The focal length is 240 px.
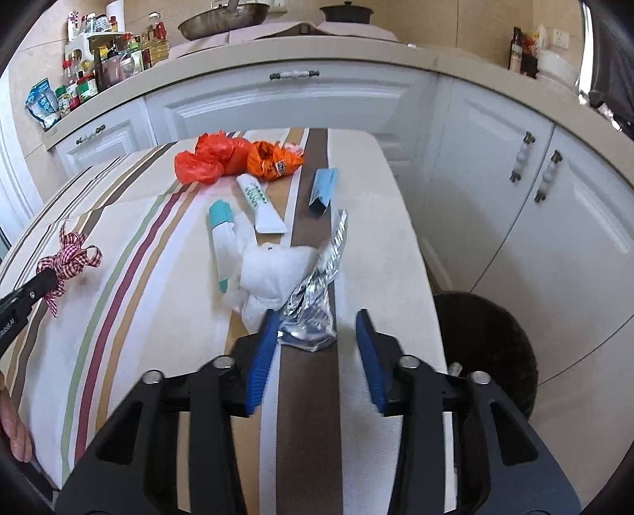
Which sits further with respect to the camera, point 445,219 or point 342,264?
point 445,219

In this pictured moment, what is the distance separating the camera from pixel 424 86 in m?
0.525

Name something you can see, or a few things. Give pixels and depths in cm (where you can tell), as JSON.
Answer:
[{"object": "bow", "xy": [71, 258]}, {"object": "blue packet", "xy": [323, 190], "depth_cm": 20.2}, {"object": "white tube", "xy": [262, 202], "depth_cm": 19.1}, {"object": "dark round bin", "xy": [487, 341], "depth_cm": 33.2}, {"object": "crumpled silver foil wrapper", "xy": [329, 269], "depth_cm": 13.7}, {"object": "teal-capped tube", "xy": [222, 238], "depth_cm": 17.0}]

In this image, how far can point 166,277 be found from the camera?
155 mm

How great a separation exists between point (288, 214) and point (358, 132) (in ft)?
0.792

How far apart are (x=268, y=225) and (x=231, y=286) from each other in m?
0.062

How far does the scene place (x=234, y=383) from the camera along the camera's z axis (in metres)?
0.071

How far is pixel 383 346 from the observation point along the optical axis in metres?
0.089

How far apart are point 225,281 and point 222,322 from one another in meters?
0.028

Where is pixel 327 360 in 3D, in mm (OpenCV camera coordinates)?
(5, 54, 118)

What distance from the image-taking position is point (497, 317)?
1.028 feet

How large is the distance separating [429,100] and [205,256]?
2.395 ft

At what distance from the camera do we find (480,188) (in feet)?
1.640

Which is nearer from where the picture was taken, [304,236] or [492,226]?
[304,236]

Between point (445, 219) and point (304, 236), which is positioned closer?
point (304, 236)

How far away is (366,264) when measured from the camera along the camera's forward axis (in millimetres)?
162

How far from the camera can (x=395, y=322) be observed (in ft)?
0.431

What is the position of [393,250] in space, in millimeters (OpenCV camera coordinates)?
(54, -4, 171)
